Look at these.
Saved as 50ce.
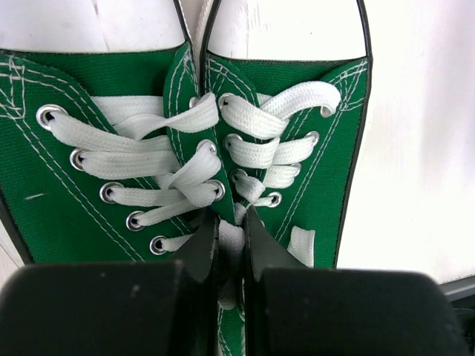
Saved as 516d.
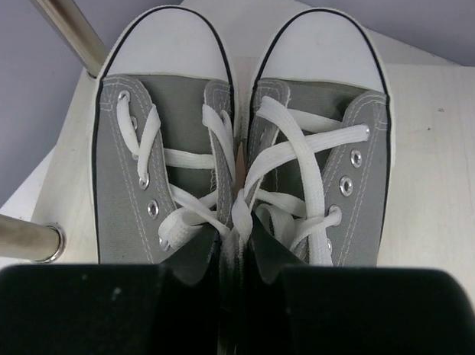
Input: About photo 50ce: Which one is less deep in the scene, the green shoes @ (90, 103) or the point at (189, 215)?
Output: The green shoes @ (90, 103) is nearer.
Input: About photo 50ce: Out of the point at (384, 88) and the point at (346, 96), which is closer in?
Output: The point at (346, 96) is closer.
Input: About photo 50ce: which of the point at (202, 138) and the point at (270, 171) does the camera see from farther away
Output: That would be the point at (270, 171).
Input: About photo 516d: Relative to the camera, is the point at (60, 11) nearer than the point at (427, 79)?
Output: Yes
